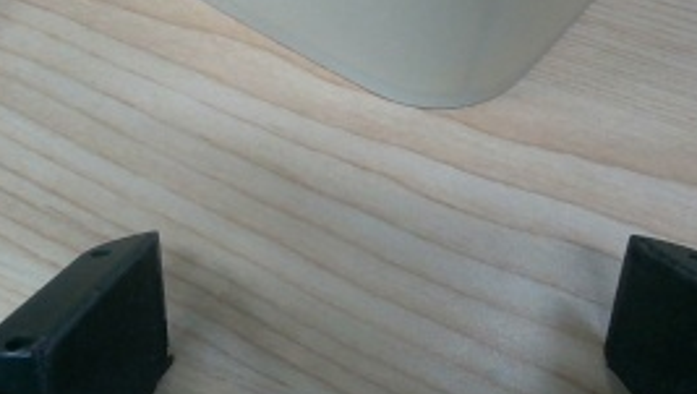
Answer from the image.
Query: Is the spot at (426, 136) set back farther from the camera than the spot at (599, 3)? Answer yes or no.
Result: No
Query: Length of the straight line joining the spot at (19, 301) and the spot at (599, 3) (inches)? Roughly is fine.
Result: 6
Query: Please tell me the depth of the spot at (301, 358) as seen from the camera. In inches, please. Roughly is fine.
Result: 4
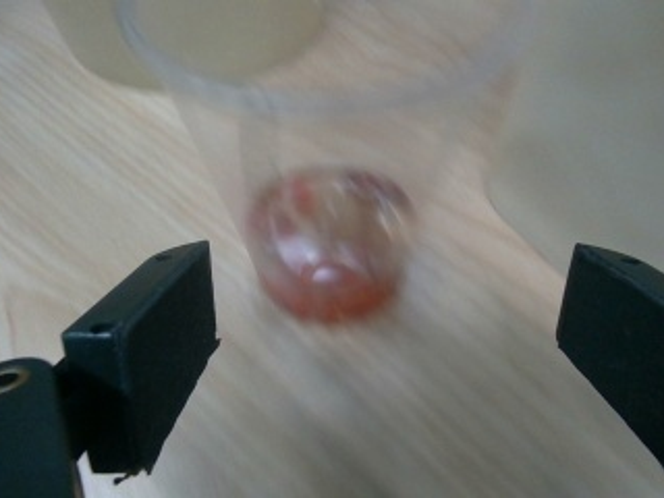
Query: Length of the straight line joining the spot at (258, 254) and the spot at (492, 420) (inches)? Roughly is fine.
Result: 4
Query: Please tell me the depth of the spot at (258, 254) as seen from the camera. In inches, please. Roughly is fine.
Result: 6
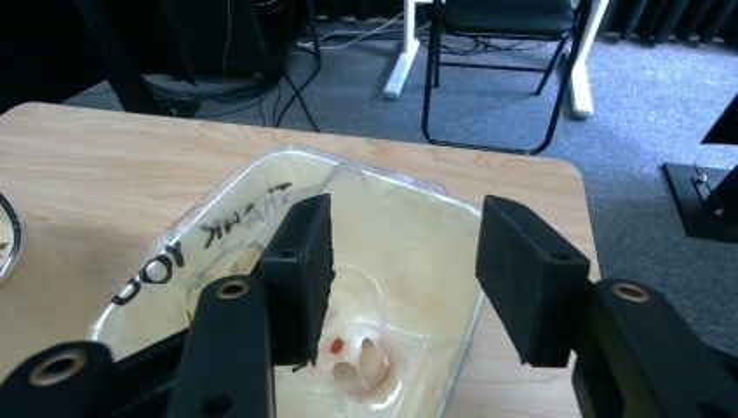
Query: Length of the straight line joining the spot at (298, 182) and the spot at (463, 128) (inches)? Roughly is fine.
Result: 49
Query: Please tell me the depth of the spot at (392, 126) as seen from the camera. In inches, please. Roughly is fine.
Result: 57
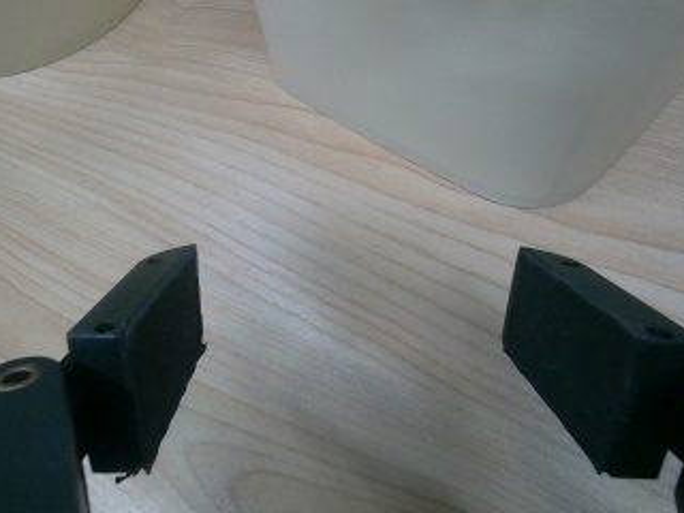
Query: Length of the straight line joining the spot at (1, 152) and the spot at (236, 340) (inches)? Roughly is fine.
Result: 6
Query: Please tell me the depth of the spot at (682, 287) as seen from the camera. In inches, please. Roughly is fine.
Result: 5
